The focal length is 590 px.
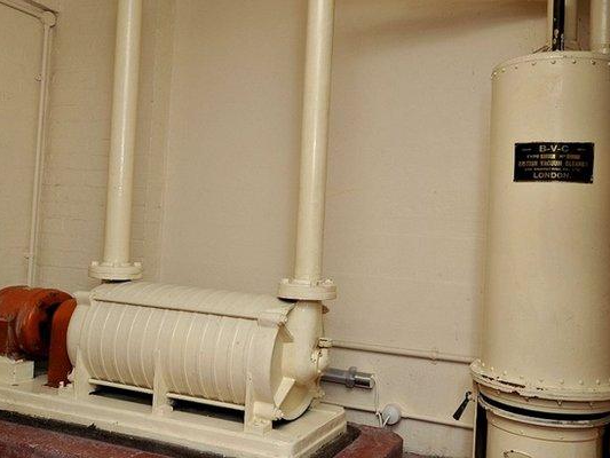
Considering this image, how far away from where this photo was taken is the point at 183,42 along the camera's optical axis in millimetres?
3005

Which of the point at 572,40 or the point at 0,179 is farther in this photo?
the point at 0,179

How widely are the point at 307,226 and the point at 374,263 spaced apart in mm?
565

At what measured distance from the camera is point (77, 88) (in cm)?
298

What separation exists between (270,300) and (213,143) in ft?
3.67

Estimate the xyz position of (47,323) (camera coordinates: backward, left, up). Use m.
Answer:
(-2.39, 1.03, -0.38)

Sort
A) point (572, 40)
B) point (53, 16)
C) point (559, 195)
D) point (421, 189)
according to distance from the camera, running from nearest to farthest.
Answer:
point (559, 195) → point (572, 40) → point (421, 189) → point (53, 16)

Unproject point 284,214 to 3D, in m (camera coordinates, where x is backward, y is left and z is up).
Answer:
(-2.76, 0.10, 0.07)

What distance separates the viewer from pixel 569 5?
2.12 meters

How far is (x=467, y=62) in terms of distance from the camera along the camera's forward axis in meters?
2.44

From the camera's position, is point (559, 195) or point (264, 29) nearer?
point (559, 195)

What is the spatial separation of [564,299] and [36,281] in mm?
2463

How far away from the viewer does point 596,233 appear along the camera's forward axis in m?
1.80

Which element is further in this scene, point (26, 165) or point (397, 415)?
point (26, 165)

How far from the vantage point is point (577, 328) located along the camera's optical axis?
70.3 inches

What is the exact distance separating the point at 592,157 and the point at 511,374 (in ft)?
2.36

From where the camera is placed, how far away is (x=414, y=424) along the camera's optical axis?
8.13ft

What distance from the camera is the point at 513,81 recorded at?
1891 mm

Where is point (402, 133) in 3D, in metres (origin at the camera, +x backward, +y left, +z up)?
(-2.54, -0.42, 0.41)

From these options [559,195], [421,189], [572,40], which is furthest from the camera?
[421,189]

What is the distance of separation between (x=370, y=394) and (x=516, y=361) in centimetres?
87

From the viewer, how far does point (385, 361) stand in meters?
2.54

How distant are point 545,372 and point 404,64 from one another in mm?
1412
